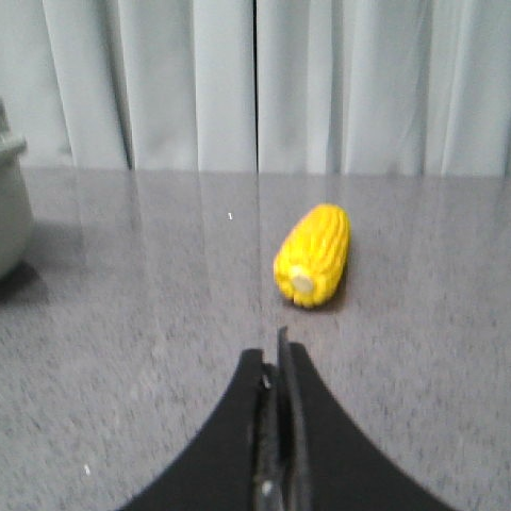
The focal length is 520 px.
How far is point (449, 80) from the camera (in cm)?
70.7
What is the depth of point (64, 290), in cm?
43.7
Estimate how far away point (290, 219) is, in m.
0.60
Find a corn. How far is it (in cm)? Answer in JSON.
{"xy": [309, 261], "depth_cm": 38.7}
